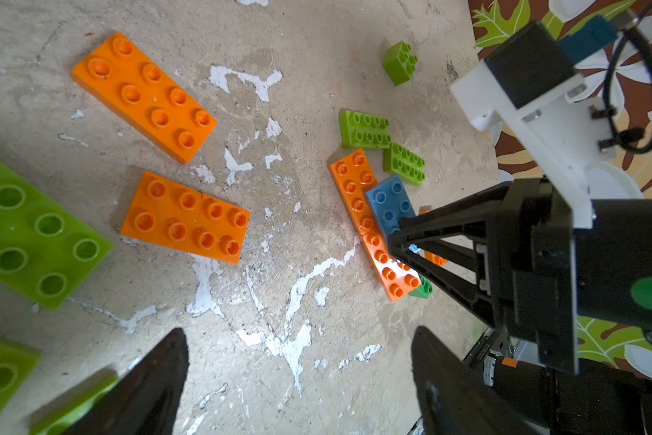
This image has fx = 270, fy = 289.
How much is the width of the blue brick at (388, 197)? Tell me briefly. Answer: The blue brick at (388, 197) is approximately 32 millimetres in width.
